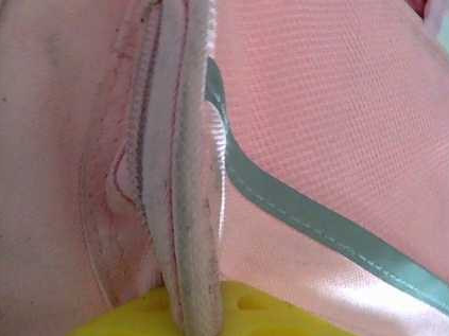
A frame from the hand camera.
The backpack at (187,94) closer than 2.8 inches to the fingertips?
Yes.
